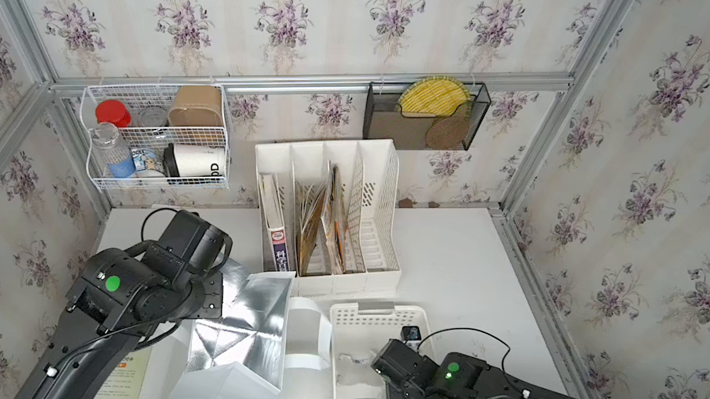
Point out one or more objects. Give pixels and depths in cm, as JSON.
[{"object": "colourful human history book", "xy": [336, 239], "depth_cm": 91.2}]
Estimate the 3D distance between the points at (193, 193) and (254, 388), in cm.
73.4
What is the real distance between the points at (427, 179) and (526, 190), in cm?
27.8
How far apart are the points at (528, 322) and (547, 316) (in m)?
0.070
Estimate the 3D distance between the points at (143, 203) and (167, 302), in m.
0.907
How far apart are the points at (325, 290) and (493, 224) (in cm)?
55.6
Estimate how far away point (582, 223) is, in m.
0.992
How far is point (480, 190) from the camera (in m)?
1.246
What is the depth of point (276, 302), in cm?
86.6
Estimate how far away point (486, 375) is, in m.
0.561
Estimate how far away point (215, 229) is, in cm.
47.9
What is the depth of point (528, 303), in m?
1.033
